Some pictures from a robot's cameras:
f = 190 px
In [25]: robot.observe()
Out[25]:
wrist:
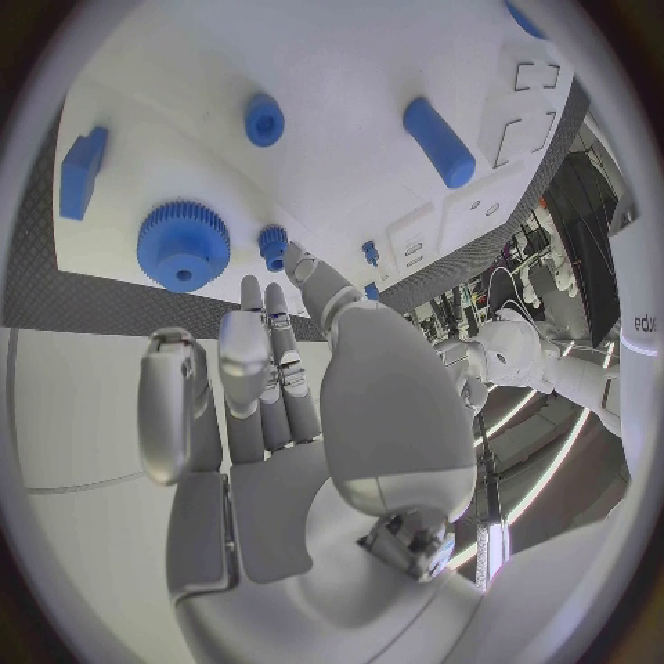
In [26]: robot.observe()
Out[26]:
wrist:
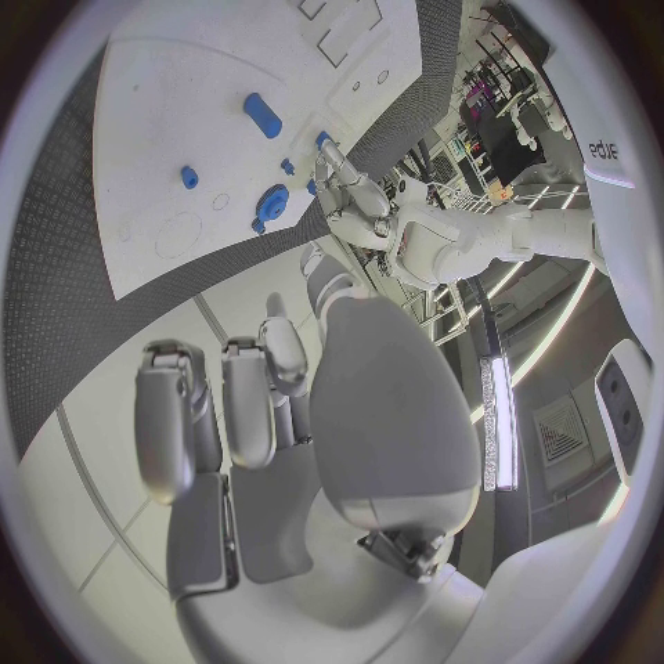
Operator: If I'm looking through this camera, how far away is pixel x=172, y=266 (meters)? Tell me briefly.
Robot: Approximately 0.202 m.
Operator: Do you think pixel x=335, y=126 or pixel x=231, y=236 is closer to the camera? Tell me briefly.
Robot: pixel x=335, y=126
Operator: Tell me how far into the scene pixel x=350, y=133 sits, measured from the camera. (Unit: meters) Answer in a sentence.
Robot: Its depth is about 0.249 m.
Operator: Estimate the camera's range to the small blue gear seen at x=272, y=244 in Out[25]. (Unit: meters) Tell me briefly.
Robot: Maybe 0.119 m.
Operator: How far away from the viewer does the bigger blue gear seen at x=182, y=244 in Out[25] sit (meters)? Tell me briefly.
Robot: About 0.083 m.
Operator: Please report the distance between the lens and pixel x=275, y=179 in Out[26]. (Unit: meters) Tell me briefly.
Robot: About 0.239 m from the camera.
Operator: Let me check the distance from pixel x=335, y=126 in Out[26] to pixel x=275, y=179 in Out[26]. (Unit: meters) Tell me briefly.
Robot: Approximately 0.112 m.
